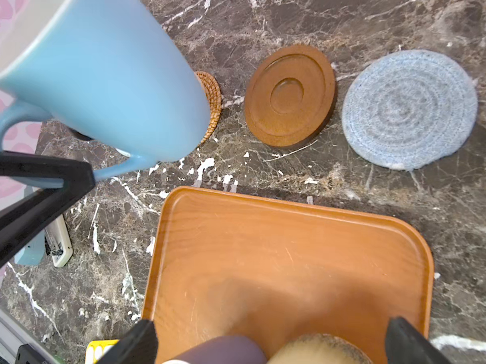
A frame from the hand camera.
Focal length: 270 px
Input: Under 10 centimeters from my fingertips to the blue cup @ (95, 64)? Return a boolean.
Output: false
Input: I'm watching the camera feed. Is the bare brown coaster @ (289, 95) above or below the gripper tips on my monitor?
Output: above
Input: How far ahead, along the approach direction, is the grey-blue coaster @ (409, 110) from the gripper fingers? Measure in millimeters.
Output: 180 millimeters
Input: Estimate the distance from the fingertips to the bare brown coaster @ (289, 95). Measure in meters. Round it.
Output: 0.25 meters
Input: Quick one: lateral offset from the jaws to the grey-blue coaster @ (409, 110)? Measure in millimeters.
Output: 125 millimeters right
